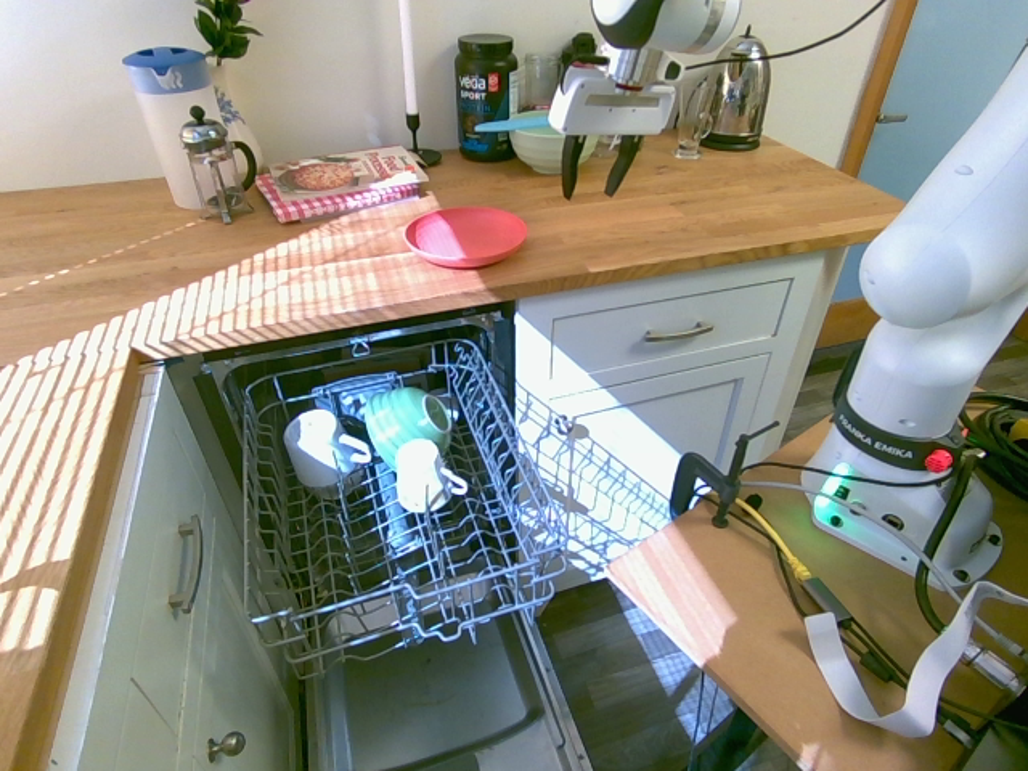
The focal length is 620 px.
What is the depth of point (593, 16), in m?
0.69
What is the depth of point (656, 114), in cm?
90.4
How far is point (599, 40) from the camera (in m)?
0.81
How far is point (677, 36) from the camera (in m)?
0.70
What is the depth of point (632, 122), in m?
0.89
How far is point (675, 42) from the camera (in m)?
0.71
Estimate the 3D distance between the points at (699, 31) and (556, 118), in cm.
20.0
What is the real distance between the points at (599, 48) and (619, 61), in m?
0.04
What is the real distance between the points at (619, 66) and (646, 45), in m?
0.10
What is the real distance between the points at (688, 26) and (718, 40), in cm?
5.8
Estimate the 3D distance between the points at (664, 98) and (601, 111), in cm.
11.5
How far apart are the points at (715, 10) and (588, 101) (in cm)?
18.6
